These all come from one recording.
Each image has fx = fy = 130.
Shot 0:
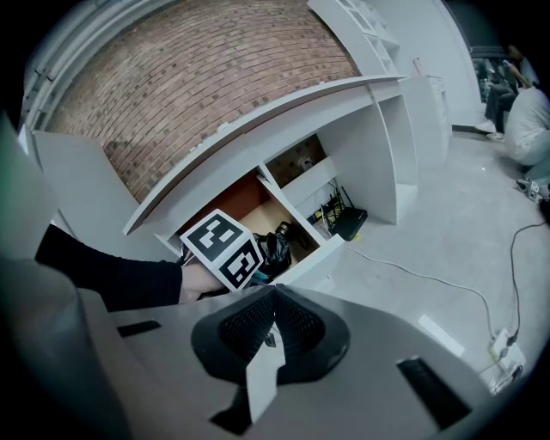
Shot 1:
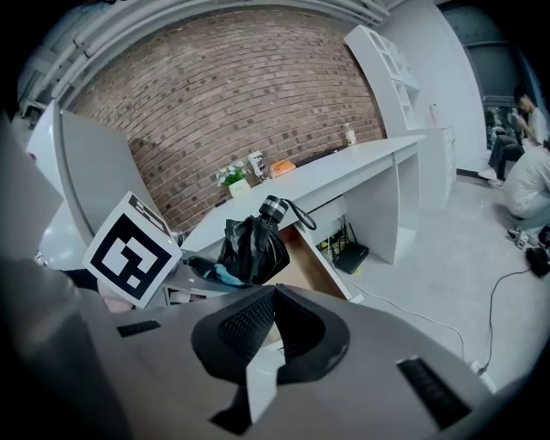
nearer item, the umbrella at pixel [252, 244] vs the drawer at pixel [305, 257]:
the umbrella
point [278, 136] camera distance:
77.7 cm
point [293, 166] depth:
75.9 cm
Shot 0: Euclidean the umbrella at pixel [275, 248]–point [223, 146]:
24.4 cm
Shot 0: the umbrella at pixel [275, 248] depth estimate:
27.1 cm
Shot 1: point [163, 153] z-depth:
60.9 cm
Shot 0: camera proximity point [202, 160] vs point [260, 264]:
point [260, 264]
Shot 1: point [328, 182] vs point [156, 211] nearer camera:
point [328, 182]
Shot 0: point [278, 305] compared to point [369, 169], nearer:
point [278, 305]
